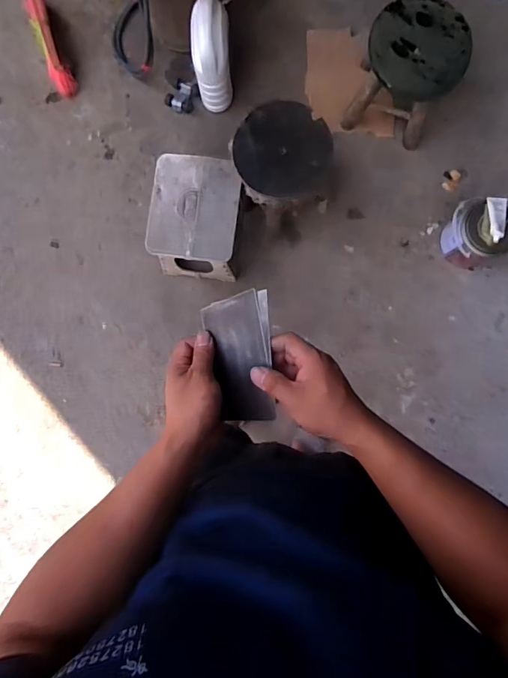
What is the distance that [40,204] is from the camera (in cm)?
142.9

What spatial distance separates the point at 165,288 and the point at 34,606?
3.553 feet

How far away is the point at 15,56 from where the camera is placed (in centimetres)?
146.6

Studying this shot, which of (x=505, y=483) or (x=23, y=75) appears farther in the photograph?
(x=23, y=75)

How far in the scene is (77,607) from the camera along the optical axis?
36.1 centimetres

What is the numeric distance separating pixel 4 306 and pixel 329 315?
1.03 m

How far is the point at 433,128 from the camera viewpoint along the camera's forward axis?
1.35 m

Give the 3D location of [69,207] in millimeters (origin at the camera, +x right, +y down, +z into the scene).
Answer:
(-603, -430, 1424)

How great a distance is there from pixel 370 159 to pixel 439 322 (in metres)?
0.57

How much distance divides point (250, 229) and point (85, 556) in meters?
1.12

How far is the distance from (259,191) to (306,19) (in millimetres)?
755

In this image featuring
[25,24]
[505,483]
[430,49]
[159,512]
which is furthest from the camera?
[25,24]

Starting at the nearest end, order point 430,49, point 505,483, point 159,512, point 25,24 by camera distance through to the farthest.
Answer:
point 159,512
point 430,49
point 505,483
point 25,24

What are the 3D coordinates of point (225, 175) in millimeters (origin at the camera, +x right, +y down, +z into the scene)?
(-76, -430, 1150)

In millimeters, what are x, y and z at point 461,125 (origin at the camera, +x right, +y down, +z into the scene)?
(645, -661, 1352)

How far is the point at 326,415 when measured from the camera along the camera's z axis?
414 millimetres

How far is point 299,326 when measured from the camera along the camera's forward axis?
1368 millimetres

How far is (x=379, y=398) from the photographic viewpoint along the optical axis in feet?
4.34

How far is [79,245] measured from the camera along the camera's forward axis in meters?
1.40

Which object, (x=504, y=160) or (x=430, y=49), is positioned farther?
(x=504, y=160)

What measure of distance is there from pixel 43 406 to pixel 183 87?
3.651 ft

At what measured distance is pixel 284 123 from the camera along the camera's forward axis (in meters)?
1.14

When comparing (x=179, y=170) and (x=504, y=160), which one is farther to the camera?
(x=504, y=160)
